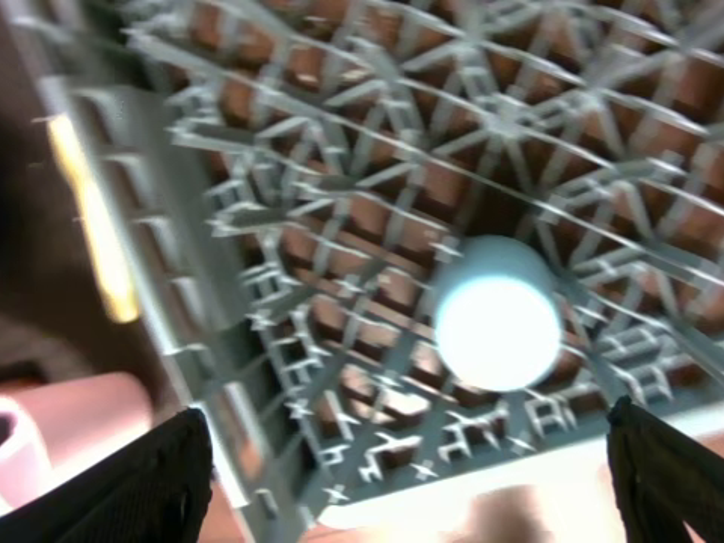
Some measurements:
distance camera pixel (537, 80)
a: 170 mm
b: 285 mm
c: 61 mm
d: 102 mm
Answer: b
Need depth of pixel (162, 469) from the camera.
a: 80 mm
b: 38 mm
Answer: a
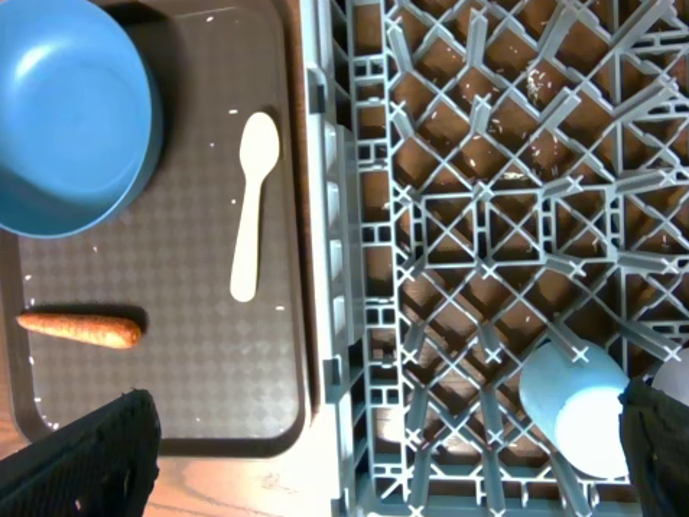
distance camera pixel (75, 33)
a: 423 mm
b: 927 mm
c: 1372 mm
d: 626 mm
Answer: a
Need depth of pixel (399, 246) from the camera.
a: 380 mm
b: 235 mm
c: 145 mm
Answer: a
